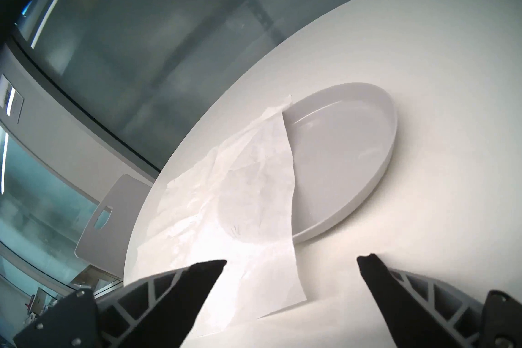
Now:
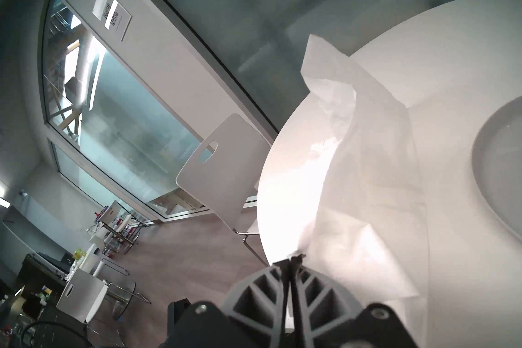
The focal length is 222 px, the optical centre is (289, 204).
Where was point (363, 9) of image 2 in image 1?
[219, 61]
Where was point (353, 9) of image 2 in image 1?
[211, 63]
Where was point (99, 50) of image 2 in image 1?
[4, 135]
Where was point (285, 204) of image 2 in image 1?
[141, 250]
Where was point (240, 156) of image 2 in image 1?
[137, 214]
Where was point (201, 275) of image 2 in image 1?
hidden
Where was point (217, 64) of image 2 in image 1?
[102, 130]
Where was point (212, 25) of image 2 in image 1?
[92, 95]
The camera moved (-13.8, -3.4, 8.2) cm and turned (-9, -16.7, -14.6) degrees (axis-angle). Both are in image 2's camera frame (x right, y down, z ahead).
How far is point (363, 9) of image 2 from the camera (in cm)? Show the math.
In image 1: (219, 61)
Lens distortion: too large to triangulate
Depth ≈ 68.1 cm
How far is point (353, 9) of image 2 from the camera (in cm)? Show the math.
In image 1: (211, 63)
Lens distortion: too large to triangulate
Depth ≈ 69.3 cm
